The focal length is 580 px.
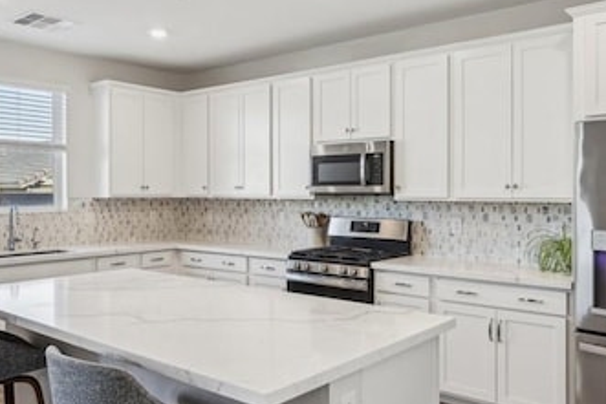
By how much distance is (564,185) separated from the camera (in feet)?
12.1

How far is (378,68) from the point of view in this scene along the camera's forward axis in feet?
14.7

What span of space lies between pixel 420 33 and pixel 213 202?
9.24ft

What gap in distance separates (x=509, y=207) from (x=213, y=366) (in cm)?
308

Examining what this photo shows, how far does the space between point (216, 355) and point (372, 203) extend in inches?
127

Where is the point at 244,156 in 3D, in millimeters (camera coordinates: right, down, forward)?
(-555, -431, 5427)

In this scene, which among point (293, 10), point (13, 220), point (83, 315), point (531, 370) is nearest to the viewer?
point (83, 315)

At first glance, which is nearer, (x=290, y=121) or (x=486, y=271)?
(x=486, y=271)

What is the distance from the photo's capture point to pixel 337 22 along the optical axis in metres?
4.48

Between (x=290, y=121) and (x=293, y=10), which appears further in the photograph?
(x=290, y=121)

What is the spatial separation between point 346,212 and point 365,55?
53.3 inches

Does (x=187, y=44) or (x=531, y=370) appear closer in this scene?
(x=531, y=370)

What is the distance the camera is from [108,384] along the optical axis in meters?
1.62

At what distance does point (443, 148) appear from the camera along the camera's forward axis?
13.7 ft

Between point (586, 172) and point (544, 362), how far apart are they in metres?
1.16

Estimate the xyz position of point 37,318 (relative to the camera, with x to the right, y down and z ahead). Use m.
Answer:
(-1.05, 0.46, 2.27)

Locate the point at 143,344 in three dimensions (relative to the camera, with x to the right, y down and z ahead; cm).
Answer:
(-52, 47, 189)

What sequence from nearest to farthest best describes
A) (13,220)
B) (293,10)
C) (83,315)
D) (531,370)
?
(83,315) → (531,370) → (293,10) → (13,220)

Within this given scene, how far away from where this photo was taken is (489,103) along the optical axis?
156 inches

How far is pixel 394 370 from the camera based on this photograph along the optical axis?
2062 mm

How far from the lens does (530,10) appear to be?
4077mm

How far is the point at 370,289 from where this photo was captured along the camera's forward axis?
164 inches

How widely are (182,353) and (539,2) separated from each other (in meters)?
3.50
